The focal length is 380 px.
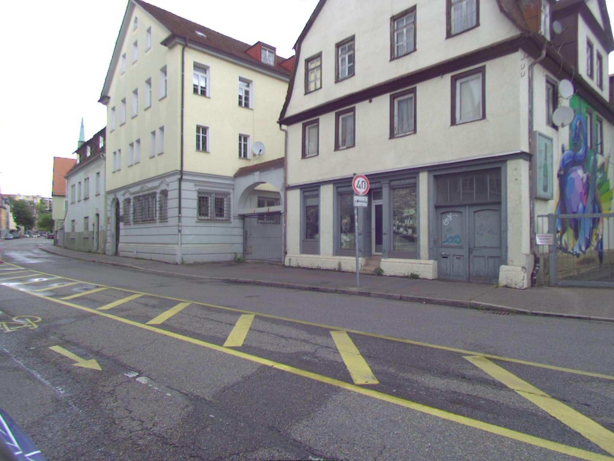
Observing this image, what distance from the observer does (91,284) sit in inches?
471

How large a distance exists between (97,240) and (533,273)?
1164 inches

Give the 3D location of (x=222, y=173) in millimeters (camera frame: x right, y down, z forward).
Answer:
(-4529, -2981, 20463)

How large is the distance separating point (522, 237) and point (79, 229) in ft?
115

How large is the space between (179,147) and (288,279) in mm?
9991

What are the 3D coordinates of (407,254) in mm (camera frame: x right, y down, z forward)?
(3416, 795, 13084)

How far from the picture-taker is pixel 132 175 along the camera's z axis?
76.0 ft

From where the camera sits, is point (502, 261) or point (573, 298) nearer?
point (573, 298)

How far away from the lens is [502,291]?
9960mm

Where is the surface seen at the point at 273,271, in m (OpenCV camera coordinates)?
(-1.40, 1.64, 15.86)

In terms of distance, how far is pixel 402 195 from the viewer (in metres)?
13.5

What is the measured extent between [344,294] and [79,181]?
32.2 meters

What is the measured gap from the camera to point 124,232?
24.5 m

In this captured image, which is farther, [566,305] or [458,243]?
[458,243]

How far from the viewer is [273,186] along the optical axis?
22.7 metres

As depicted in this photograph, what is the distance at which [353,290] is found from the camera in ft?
34.6

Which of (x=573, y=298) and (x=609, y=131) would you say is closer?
(x=573, y=298)

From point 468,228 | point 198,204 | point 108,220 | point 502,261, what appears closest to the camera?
point 502,261

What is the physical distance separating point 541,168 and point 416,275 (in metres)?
4.76

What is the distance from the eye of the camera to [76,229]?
34766mm

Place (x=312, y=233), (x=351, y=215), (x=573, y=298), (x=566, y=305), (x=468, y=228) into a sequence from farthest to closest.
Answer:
(x=312, y=233)
(x=351, y=215)
(x=468, y=228)
(x=573, y=298)
(x=566, y=305)

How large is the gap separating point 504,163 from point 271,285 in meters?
7.74

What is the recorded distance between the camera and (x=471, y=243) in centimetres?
1172
